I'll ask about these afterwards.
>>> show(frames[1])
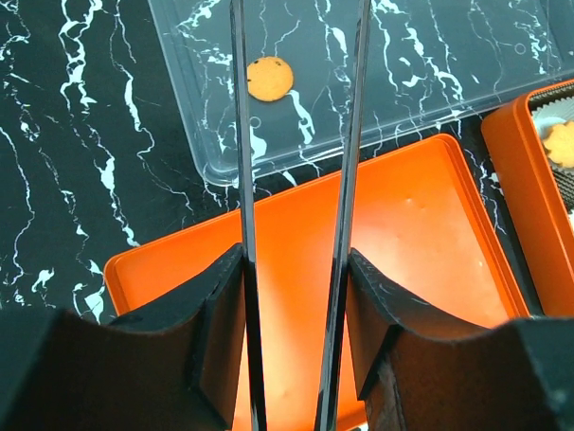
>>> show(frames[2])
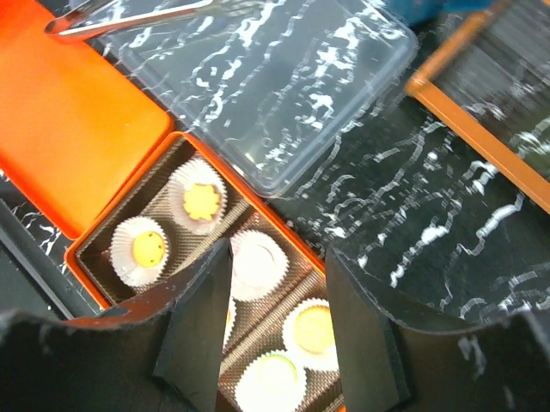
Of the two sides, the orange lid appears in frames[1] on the right.
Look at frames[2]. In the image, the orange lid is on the left.
